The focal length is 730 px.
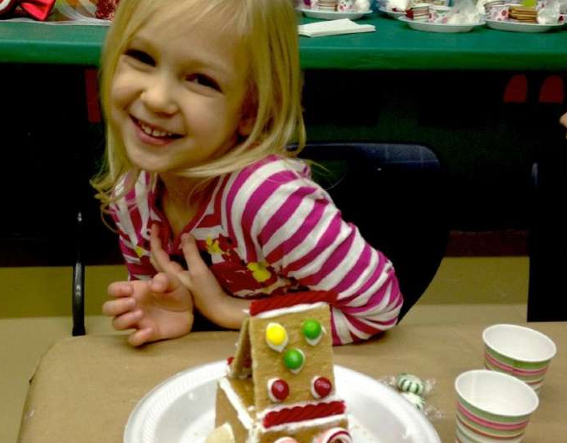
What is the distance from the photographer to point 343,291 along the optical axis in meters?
1.03

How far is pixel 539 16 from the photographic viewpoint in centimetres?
254

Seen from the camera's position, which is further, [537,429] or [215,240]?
[215,240]

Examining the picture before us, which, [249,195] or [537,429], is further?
[249,195]

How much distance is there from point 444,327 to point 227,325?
32 cm

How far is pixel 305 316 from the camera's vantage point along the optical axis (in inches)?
27.2

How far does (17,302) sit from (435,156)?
5.66ft

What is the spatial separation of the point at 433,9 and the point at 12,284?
179cm

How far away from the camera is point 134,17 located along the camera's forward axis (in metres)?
1.04

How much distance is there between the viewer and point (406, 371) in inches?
35.9

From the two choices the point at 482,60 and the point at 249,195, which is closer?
the point at 249,195

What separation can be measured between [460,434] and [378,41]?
1.64 metres

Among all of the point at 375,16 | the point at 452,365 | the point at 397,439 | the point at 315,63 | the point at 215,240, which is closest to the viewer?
the point at 397,439

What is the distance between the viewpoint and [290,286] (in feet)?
3.88

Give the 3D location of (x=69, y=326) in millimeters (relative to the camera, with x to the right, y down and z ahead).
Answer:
(-715, 349, 2428)

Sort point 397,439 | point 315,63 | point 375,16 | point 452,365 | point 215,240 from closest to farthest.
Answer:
point 397,439, point 452,365, point 215,240, point 315,63, point 375,16

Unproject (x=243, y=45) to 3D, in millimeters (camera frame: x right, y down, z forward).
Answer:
(-57, -253, 1044)

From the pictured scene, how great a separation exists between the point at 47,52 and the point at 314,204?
1.18 m

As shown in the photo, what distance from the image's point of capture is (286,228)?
41.1 inches

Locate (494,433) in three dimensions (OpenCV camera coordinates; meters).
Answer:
(0.21, 0.21, 0.72)

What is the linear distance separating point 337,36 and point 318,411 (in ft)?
5.67

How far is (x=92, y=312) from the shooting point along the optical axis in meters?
2.54

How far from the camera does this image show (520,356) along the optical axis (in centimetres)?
87
